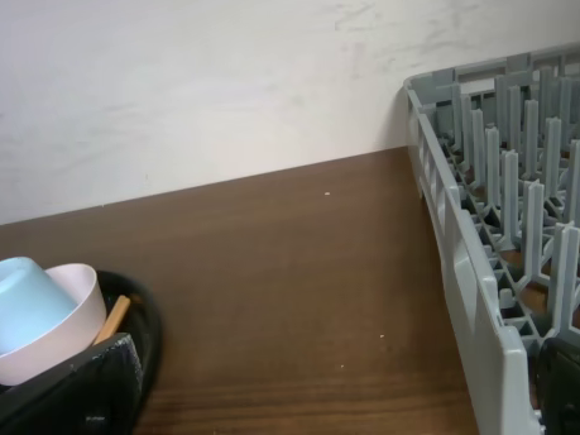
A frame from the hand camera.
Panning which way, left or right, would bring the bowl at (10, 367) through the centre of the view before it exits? Left
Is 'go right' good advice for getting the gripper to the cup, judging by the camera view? No
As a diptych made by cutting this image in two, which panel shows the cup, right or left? Left
